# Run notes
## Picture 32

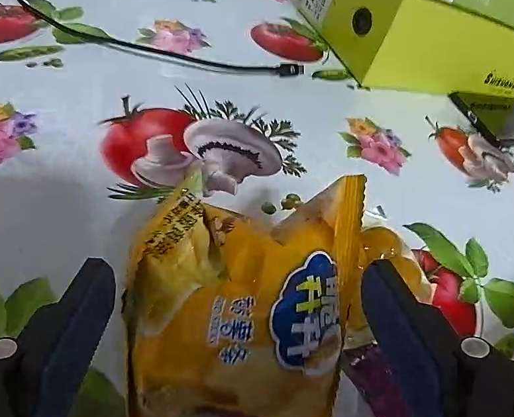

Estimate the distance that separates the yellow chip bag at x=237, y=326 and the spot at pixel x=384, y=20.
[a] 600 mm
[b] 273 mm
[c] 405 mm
[b]
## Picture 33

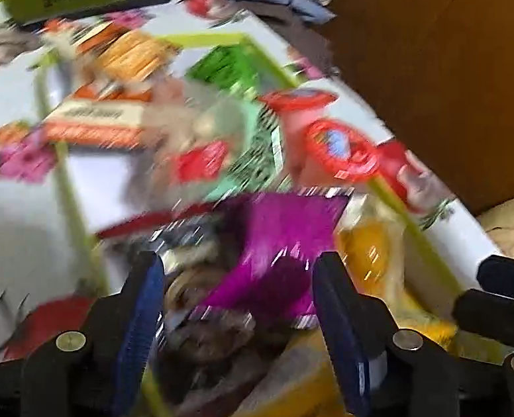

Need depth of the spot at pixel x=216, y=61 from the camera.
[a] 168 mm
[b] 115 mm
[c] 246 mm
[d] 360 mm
[c]
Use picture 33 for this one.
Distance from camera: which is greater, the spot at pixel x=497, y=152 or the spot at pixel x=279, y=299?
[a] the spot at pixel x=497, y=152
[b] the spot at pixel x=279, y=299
[a]
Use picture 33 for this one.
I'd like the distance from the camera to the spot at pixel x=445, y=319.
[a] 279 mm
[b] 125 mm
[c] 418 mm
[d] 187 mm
[d]
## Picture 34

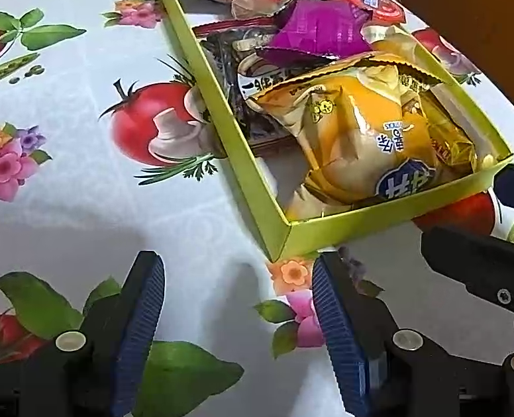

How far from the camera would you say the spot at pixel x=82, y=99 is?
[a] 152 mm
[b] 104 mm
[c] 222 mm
[c]
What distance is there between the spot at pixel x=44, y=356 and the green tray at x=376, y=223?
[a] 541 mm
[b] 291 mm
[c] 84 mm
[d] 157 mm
[d]
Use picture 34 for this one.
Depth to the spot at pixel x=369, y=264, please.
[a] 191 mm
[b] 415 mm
[a]
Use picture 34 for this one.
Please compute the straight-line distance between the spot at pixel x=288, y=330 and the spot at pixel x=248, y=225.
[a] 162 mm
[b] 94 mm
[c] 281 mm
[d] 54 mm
[d]
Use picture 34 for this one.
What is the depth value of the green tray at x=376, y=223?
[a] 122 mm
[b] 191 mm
[b]
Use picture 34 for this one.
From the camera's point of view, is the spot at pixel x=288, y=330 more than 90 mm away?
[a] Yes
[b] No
[a]
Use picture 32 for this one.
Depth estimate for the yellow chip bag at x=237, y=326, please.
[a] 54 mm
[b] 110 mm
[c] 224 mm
[b]
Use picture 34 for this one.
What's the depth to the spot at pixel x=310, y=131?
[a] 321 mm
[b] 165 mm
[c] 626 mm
[b]
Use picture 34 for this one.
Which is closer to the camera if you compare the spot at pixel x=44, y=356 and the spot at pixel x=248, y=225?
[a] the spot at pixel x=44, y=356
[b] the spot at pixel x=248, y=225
[a]
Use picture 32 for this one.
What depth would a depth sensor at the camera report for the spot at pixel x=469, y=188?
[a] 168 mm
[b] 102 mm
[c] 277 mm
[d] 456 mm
[c]
